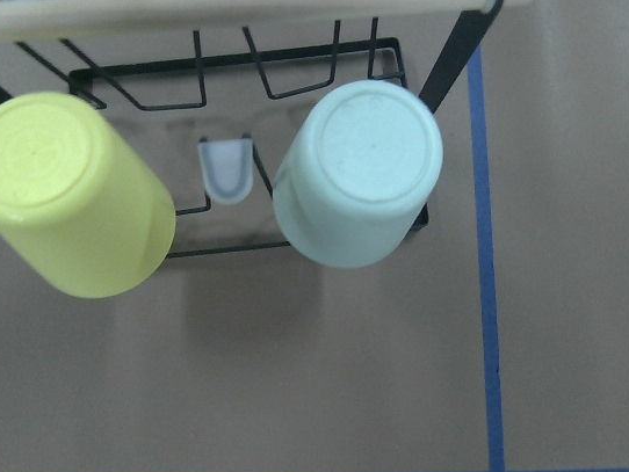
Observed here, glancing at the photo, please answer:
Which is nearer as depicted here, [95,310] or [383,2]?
[383,2]

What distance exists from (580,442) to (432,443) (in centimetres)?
9.2

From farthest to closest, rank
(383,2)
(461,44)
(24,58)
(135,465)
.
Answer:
(24,58) → (135,465) → (461,44) → (383,2)

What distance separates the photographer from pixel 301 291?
0.347 metres

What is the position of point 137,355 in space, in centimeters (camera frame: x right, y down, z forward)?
(-11.4, 7.7, 34.2)

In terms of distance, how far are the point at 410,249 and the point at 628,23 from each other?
0.214m

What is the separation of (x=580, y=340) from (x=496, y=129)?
146mm

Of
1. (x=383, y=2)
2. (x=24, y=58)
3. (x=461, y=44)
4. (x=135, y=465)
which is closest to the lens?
(x=383, y=2)

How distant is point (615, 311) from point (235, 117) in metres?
0.276

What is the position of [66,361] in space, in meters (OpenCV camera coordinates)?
(-0.159, 0.081, 0.341)

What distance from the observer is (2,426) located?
33.6cm

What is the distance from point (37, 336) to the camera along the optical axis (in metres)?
0.343

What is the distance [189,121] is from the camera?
358mm

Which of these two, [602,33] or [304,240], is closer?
[304,240]

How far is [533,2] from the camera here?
1.215 ft

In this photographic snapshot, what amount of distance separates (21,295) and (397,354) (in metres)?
0.247

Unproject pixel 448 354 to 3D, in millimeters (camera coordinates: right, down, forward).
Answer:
(85, 75, 344)

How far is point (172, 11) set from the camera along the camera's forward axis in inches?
7.60

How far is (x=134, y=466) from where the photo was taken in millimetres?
334

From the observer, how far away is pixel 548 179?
0.357 m

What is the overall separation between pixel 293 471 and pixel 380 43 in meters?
0.284

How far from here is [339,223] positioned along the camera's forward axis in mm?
205

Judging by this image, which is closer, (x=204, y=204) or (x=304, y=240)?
(x=304, y=240)
